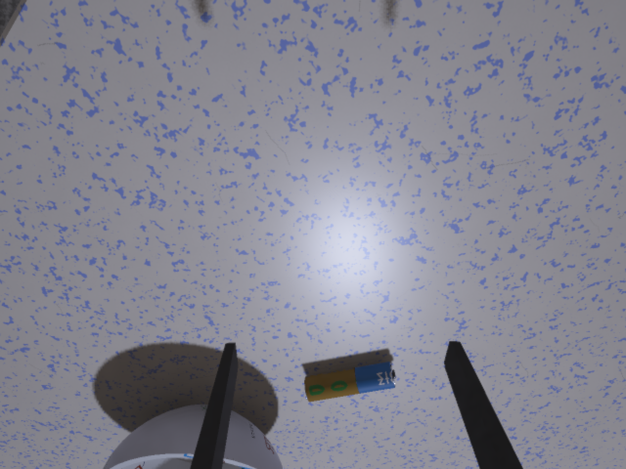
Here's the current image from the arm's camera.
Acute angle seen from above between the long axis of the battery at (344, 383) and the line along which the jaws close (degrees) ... 16
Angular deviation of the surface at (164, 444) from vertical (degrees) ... 6
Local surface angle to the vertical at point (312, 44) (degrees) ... 90
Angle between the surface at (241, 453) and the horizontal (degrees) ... 85
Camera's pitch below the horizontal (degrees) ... 53
